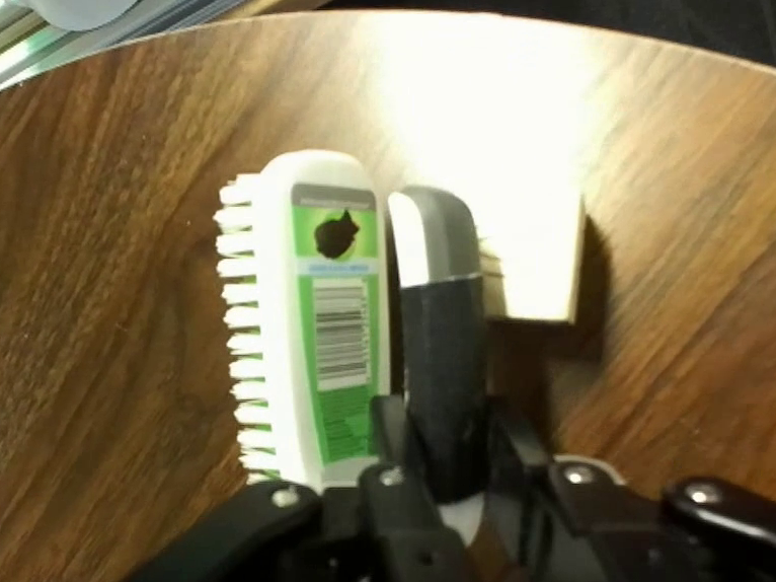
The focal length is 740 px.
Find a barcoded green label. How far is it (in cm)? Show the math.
Pixel: (333, 211)
Endpoints: (334, 188), (354, 457)
Size in the image = sqrt((354 - 334)^2 + (457 - 188)^2) = 270 px
True size: about 6.5 cm
Depth = focal length * true size / size in the image = 740 * 6.5 / 270 = 17.8 cm
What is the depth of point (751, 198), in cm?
17.9
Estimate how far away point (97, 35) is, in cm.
56.0
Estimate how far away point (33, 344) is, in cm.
26.9
